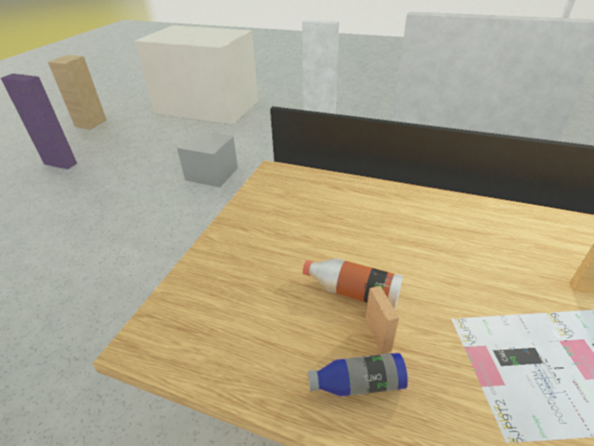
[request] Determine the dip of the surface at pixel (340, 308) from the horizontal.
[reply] about 0 deg
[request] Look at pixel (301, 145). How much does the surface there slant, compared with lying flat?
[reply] about 90 deg
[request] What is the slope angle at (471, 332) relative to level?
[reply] about 0 deg
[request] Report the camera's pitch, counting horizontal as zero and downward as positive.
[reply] about 39 deg
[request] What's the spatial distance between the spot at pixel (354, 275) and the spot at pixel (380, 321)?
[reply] about 11 centimeters
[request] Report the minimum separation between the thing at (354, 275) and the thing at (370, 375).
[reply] about 9 centimeters
